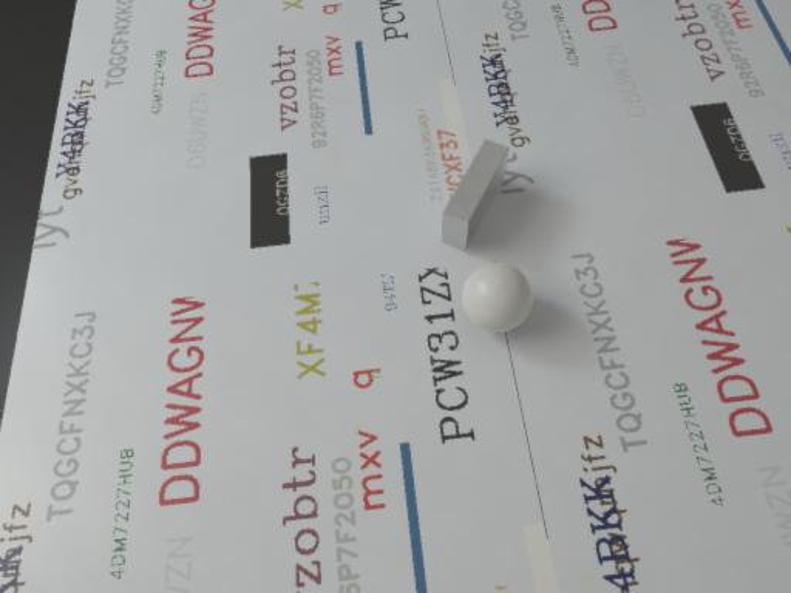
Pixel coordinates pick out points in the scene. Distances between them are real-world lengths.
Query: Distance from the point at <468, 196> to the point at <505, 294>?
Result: 68 millimetres
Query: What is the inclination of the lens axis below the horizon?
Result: 64 degrees
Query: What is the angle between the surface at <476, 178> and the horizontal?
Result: 0 degrees
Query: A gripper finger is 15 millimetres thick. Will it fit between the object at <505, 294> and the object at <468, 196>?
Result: Yes
